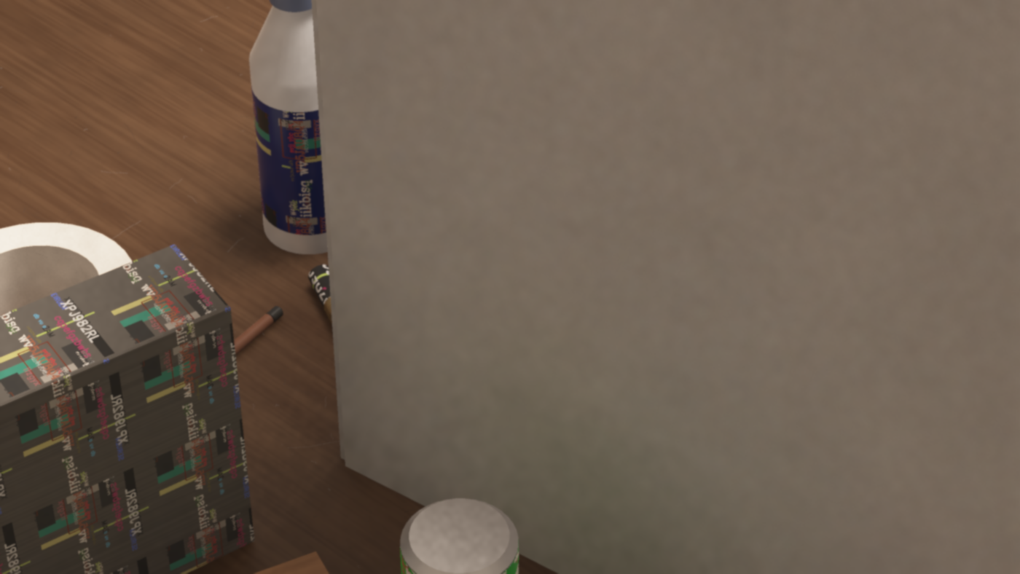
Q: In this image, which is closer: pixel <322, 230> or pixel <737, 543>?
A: pixel <737, 543>
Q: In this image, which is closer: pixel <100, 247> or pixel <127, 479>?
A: pixel <127, 479>
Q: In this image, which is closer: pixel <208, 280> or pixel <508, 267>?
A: pixel <508, 267>
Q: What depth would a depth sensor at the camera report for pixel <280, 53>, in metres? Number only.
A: 1.32
